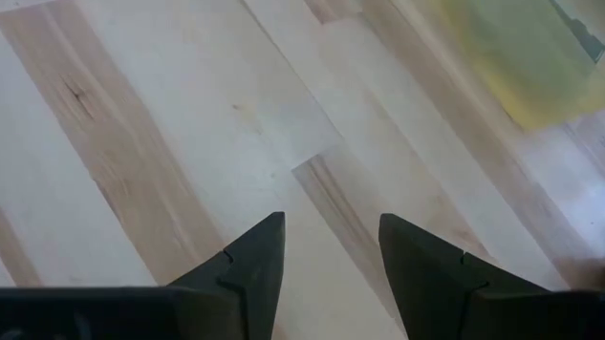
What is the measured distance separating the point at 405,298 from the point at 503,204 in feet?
0.611

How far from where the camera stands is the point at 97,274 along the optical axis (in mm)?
140

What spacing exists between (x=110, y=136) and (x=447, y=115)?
0.745 ft

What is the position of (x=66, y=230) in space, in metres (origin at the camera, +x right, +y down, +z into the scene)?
(-0.108, 0.028, 0.141)

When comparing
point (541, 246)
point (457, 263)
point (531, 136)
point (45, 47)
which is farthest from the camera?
point (531, 136)

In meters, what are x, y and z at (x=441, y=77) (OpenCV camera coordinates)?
(0.112, -0.075, 0.249)

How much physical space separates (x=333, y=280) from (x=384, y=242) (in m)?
0.081

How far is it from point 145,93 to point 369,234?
0.152 metres

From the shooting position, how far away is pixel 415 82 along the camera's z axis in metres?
0.239

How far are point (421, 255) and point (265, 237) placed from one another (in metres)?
0.040

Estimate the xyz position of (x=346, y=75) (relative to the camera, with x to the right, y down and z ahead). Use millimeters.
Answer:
(31, -67, 220)

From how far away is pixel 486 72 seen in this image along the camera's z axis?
0.872 ft

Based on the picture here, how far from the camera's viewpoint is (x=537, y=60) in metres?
0.256

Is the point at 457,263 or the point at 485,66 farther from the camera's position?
the point at 485,66

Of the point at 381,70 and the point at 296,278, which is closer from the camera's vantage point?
the point at 296,278

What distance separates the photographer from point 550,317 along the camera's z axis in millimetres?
40

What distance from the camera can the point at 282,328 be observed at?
0.156 meters

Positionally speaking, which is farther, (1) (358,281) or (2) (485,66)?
(2) (485,66)

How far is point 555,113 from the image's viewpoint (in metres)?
0.263

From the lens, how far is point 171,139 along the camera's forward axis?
169 millimetres

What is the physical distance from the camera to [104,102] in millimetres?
164

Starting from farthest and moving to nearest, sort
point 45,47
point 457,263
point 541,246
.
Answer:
point 541,246 > point 45,47 > point 457,263
